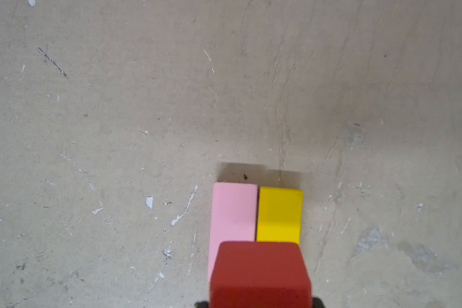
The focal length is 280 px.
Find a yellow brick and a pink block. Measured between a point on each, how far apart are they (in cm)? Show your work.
Yellow brick: pixel (280, 202), depth ≈ 18.7 cm
Pink block: pixel (233, 226), depth ≈ 18.5 cm
Gap across the image ≈ 3.4 cm
Depth gap = 18.7 - 18.5 = 0.2 cm
Total distance = sqrt(gap across the image^2 + depth gap^2) = sqrt(3.4^2 + 0.2^2) = 3.4 cm
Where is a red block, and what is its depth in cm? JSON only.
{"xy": [260, 292], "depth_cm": 8.1}
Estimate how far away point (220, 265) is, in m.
0.09
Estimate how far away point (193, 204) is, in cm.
20.0
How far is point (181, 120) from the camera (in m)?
0.20
